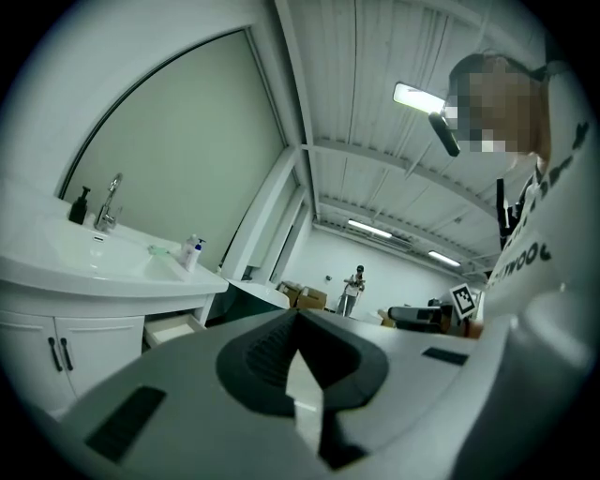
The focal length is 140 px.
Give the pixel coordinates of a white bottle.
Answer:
[188, 249]

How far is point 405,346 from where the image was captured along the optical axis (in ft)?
0.158

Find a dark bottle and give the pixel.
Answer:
(80, 204)

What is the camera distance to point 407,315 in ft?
0.715

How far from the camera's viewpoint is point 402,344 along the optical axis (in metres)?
0.050

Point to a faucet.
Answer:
[109, 202]
